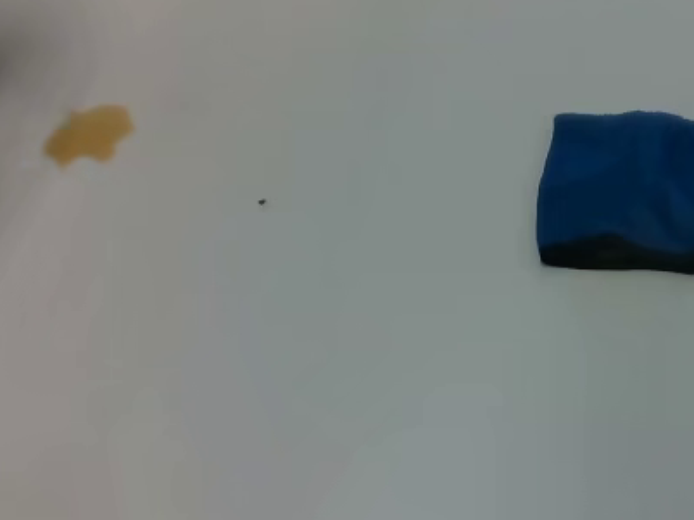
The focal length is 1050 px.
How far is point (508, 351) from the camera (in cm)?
54.7
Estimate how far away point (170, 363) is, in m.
0.54
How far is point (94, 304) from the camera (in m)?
0.56
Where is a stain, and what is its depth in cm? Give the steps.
Location: (92, 132)
Endpoints: (47, 141), (133, 129)
Size in pixels = √((133 - 47)² + (141 - 129)²) = 87 px
True size ≈ 4.8 cm
Distance from the camera = focal length · true size / size in pixels = 1050 · 4.8 / 87 = 57.9 cm
